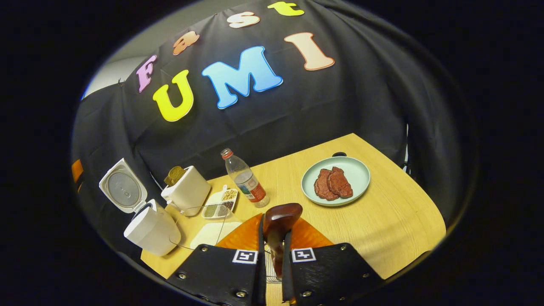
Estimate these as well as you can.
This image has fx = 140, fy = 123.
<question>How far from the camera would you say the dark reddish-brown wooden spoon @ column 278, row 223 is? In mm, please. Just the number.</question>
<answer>86</answer>
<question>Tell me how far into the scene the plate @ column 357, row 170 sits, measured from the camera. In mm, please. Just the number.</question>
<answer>342</answer>
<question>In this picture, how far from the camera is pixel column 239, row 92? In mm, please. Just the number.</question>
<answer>578</answer>
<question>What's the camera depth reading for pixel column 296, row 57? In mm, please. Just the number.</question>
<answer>483</answer>
